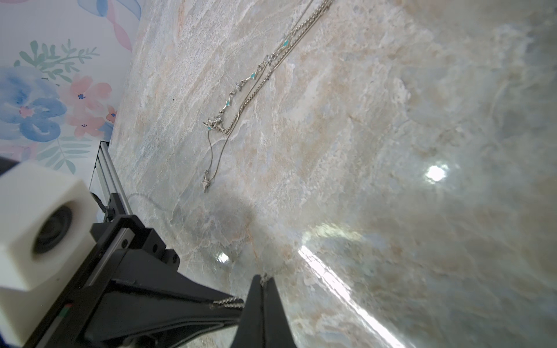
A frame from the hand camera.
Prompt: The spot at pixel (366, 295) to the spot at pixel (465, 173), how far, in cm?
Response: About 7.7 cm

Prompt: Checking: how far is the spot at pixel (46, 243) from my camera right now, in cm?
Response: About 7.3 cm

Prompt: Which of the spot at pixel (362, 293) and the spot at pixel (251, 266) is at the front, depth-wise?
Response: The spot at pixel (362, 293)

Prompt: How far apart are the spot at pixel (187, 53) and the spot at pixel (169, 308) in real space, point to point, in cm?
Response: About 28.1 cm

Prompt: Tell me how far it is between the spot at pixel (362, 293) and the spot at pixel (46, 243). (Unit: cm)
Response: About 15.0 cm

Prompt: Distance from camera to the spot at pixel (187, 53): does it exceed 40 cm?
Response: No

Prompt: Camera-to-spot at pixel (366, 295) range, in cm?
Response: About 11.2 cm

